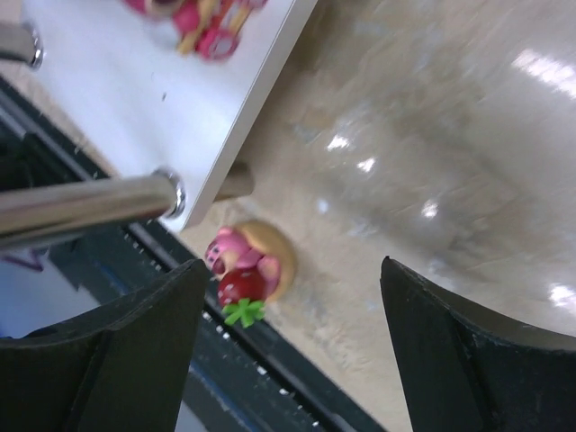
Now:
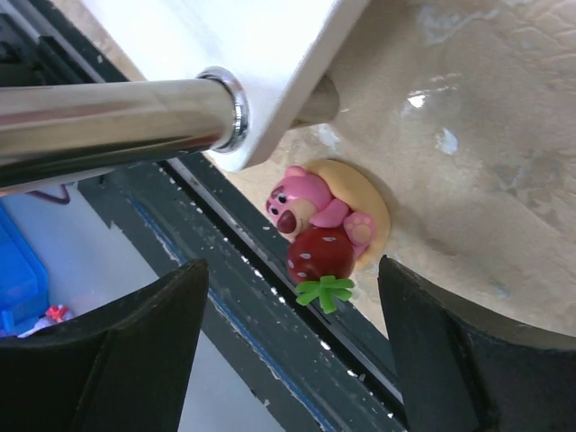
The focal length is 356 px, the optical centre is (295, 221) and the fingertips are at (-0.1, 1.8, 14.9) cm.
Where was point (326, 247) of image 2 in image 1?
[245, 280]
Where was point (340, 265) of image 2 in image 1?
[255, 292]
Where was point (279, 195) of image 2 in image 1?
[213, 248]
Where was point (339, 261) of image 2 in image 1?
[254, 289]
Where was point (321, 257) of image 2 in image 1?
[241, 287]
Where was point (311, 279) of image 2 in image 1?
[233, 303]
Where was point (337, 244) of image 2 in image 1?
[252, 277]
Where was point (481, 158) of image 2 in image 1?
[342, 215]
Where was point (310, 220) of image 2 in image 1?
[234, 263]
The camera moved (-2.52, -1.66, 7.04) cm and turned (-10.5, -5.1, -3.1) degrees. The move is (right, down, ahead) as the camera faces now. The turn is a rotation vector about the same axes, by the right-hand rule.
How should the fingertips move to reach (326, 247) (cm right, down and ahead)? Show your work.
Same point in image 1: (245, 280)
Lens distortion: small
Without the rotation = (245, 280) rotated by (10.5, 5.1, 3.1) degrees = (276, 212)
Shift in x = 276 − 326 = -50 px
Pixels from centre = 276 − 295 = -19 px
Depth = (focal length × move right − pixels from centre × move ahead) / shift = (356 × (-2.52) − (-19) × 7.04) / (-50) = (-897.12 − (-133.76)) / (-50) = -763.36 / (-50) = 15.3 cm
Right of the camera = (x − centre x) × depth / focal length = (326 − 295) × 15.3 / 356 = 1.3 cm
Down from the camera = (y − centre y) × depth / focal length = (247 − 221) × 15.3 / 356 = 1.1 cm
Offset = (right, down, depth) − fingertips = (1.3, 1.1, 15.3) − (-0.1, 1.8, 14.9) = (1.4, -0.7, 0.4) cm
If I closed now, would that point be between the fingertips? maybe
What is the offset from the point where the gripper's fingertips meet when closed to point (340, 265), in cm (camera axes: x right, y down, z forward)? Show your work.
Same point in image 1: (255, 292)
Lens distortion: small
Without the rotation = (255, 292) rotated by (10.5, 5.1, 3.1) degrees = (285, 224)
Shift in x = 285 − 340 = -55 px
Pixels from centre = 285 − 295 = -10 px
Depth = (focal length × move right − pixels from centre × move ahead) / shift = (356 × (-2.52) − (-10) × 7.04) / (-55) = (-897.12 − (-70.4)) / (-55) = -826.72 / (-55) = 15.0 cm
Right of the camera = (x − centre x) × depth / focal length = (340 − 295) × 15.0 / 356 = 1.9 cm
Down from the camera = (y − centre y) × depth / focal length = (265 − 221) × 15.0 / 356 = 1.9 cm
Offset = (right, down, depth) − fingertips = (1.9, 1.9, 15.0) − (-0.1, 1.8, 14.9) = (2.0, 0.1, 0.1) cm
If I closed now, would that point be between the fingertips? maybe
